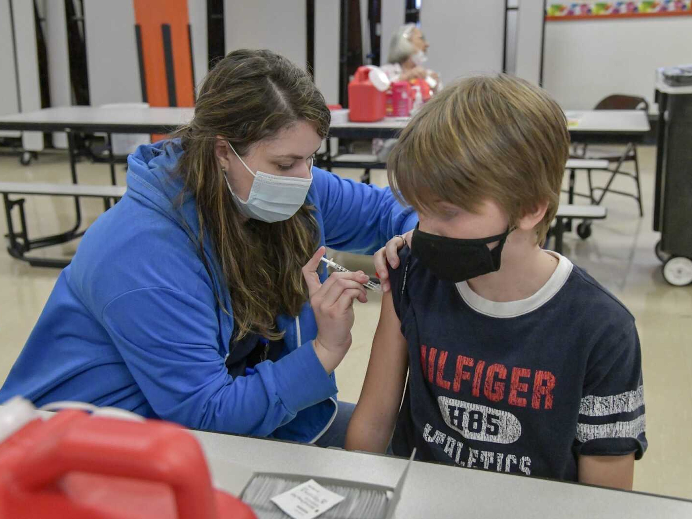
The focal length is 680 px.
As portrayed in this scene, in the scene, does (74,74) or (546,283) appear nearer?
(546,283)

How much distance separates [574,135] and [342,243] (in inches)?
73.6

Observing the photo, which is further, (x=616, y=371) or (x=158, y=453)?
(x=616, y=371)

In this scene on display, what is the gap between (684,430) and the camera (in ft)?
7.01

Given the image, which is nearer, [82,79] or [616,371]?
[616,371]

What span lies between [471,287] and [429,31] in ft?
20.4

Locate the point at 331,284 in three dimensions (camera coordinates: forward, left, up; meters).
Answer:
(1.19, 0.03, -0.04)

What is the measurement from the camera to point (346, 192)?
1.67m

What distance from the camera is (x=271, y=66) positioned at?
1.22 meters

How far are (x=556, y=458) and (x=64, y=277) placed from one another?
892mm

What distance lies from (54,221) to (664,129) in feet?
12.9

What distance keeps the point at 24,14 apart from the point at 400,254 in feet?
22.5

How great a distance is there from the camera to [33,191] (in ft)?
12.9

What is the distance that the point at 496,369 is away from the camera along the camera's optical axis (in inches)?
40.3

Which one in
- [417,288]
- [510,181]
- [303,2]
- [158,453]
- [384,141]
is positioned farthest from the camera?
[303,2]

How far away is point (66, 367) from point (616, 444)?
2.91 ft

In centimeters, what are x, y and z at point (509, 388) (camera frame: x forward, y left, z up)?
(102, -24, -19)

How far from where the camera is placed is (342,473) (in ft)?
2.72

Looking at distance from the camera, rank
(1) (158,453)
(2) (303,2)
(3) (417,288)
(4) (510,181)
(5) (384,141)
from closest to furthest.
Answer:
(1) (158,453)
(4) (510,181)
(3) (417,288)
(5) (384,141)
(2) (303,2)

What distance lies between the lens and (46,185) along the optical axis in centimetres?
407

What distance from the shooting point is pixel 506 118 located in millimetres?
911

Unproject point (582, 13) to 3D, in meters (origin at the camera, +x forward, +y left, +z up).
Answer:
(6.90, -2.40, 2.49)

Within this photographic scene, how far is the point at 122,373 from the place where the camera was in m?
1.17
